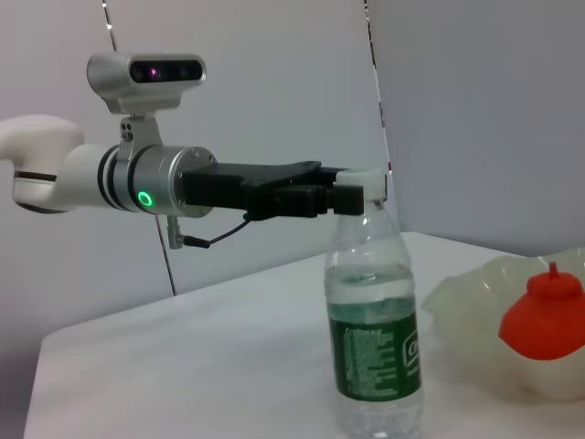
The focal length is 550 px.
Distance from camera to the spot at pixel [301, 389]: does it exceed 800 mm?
No

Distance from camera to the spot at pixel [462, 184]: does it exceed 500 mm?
Yes

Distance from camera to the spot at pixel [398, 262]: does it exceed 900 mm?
No

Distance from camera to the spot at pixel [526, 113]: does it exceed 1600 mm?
No

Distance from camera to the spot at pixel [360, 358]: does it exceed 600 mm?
No

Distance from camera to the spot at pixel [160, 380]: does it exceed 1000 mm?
No

